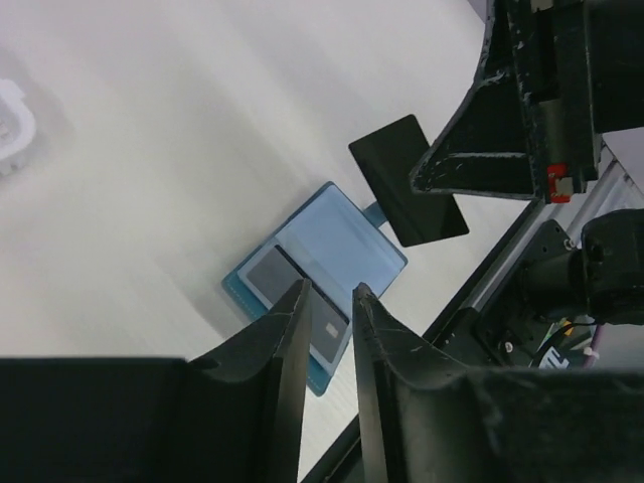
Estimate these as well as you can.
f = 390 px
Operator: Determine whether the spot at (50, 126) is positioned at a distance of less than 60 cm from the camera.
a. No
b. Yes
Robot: b.
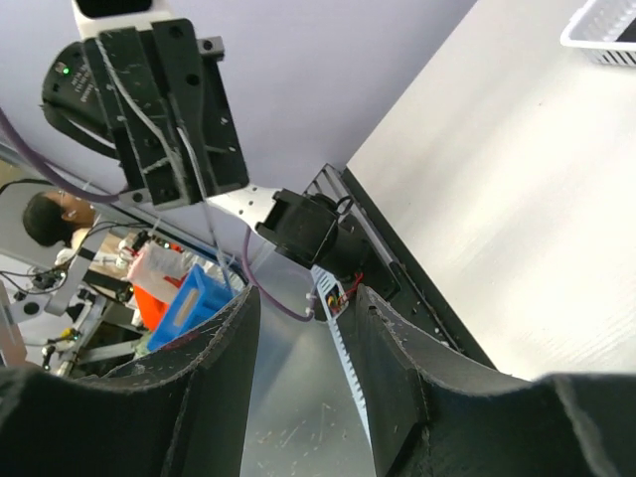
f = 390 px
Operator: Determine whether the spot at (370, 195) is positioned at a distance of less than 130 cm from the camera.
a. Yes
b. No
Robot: a.
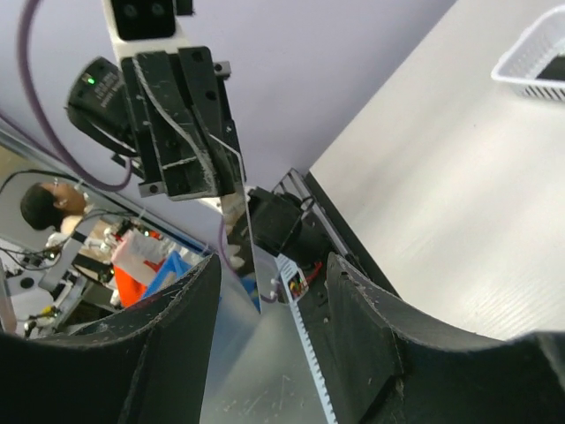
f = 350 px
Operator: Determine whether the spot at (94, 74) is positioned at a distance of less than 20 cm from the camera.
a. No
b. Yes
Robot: a.
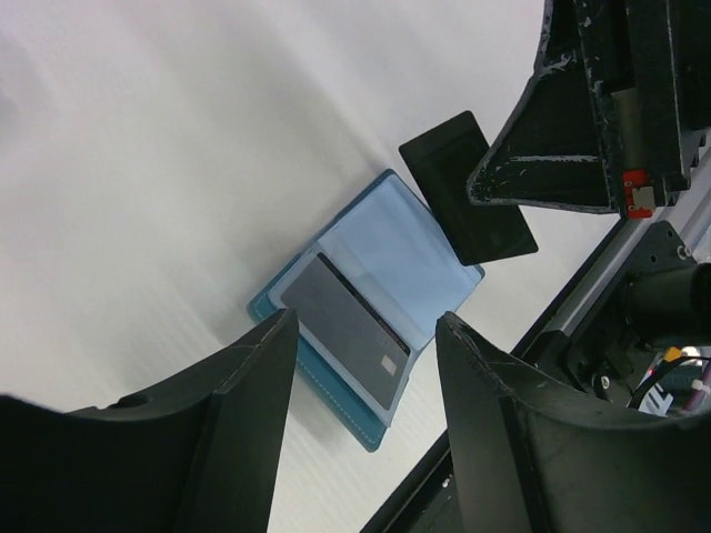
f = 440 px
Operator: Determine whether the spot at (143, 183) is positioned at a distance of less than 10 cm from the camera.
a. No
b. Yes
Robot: a.
